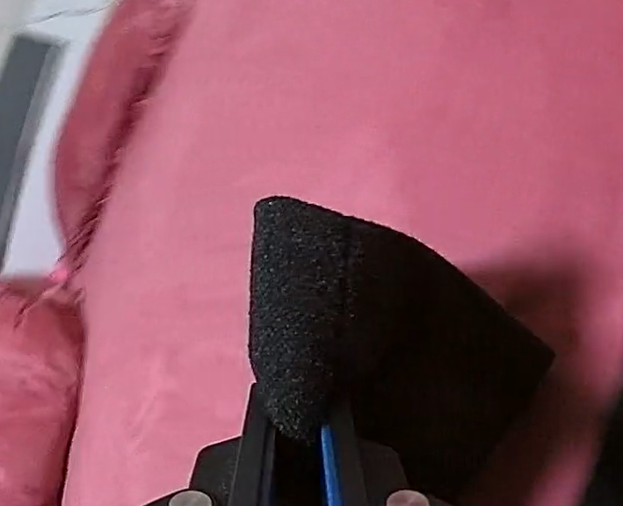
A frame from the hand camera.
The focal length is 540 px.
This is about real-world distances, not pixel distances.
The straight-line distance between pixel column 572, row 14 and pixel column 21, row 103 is 189.1cm.
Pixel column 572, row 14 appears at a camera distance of 22.9cm.
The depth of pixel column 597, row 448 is 15.1cm.
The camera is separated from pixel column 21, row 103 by 167.0cm.
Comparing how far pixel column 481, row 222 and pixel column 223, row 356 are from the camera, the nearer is pixel column 481, row 222.
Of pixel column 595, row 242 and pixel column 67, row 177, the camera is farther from pixel column 67, row 177.
